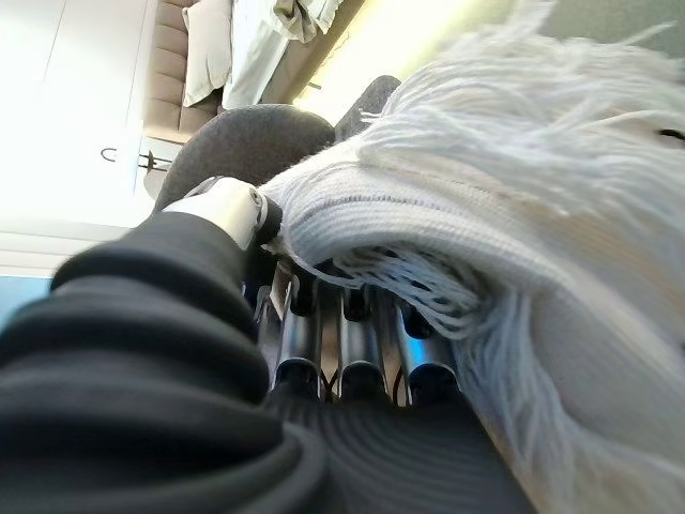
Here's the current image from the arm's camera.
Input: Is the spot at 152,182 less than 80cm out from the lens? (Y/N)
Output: N
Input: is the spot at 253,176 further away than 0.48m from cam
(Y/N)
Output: Y
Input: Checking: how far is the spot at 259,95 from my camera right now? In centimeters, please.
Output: 210.4cm
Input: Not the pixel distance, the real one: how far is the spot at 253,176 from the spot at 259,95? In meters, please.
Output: 1.447m
